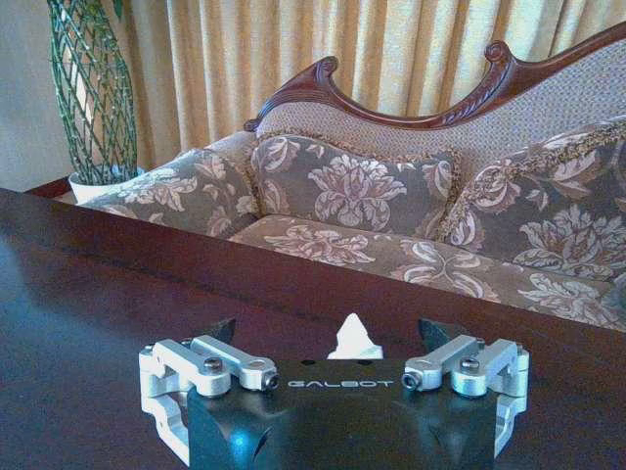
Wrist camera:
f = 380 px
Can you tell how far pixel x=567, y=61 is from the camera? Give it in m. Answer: Around 1.16 meters.
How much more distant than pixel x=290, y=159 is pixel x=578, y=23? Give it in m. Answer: Around 0.23 meters.
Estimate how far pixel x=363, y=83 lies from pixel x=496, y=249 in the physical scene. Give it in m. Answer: Around 1.13 meters.
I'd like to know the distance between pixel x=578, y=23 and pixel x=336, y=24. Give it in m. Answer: Around 0.98 meters.
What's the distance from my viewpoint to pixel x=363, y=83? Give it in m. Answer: Around 1.86 meters.
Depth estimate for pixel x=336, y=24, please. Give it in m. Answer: Around 1.78 meters.
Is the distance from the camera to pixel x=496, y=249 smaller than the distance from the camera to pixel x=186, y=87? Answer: Yes.
